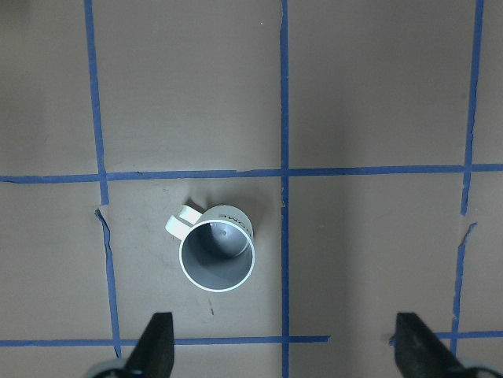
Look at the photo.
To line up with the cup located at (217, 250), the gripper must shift left.
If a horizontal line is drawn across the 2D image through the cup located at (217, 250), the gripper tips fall below it.
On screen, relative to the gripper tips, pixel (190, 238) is higher.
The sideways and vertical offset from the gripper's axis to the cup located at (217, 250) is 6.4 centimetres left and 6.1 centimetres down.
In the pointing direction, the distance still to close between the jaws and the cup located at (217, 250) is 32.9 centimetres.
